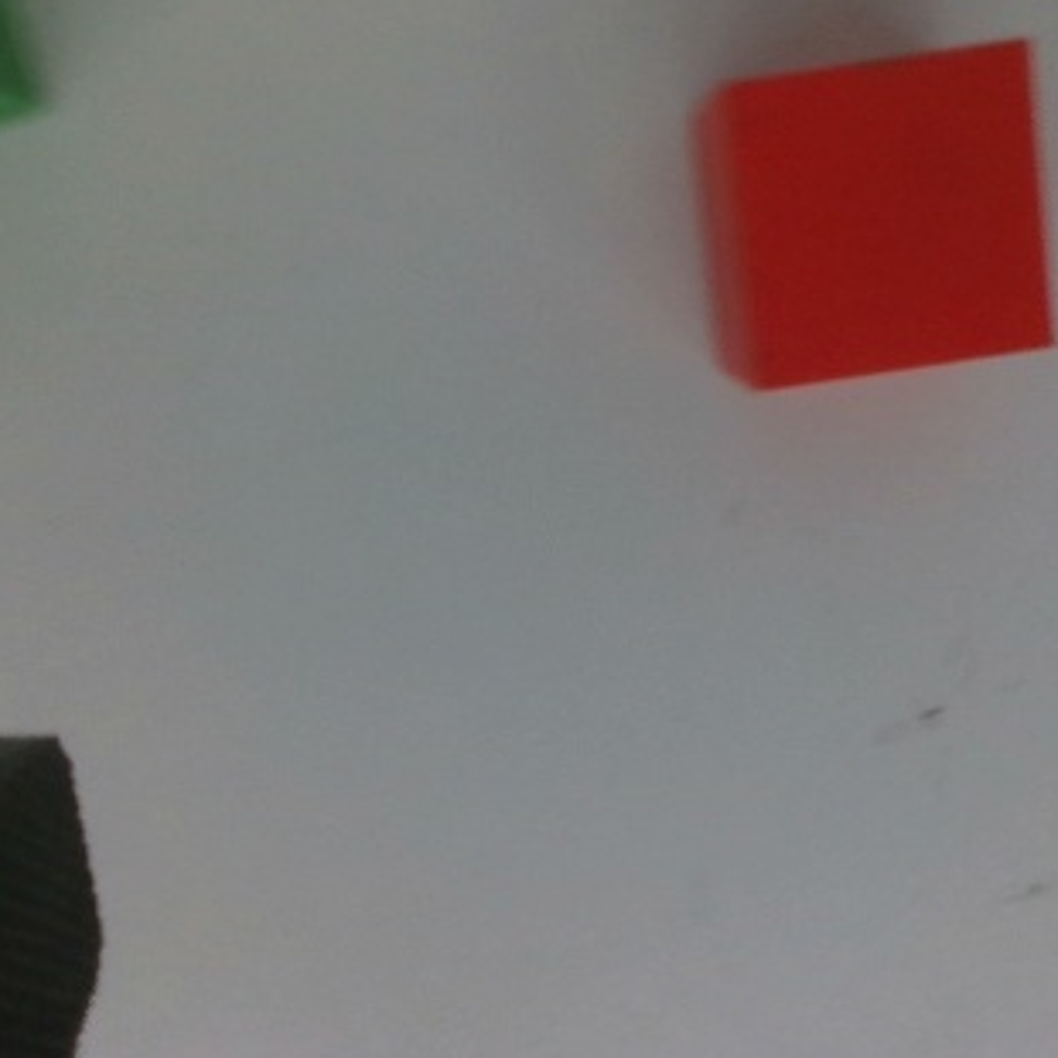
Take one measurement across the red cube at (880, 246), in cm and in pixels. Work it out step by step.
Real size ≈ 4.9 cm
Edges: (856, 64), (897, 371)
Apparent size = √((897 − 856)² + (371 − 64)²) = 310 px
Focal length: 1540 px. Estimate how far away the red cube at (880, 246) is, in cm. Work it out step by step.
Distance from the camera = focal length × real size / apparent size = 1540 × 4.9 / 310 = 24.3 cm
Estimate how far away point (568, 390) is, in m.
0.29
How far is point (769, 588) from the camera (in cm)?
29.7
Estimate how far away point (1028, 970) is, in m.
0.31
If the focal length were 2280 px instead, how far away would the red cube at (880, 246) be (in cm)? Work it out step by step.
Distance from the camera = focal length × real size / apparent size = 2280 × 4.9 / 310 = 36.0 cm
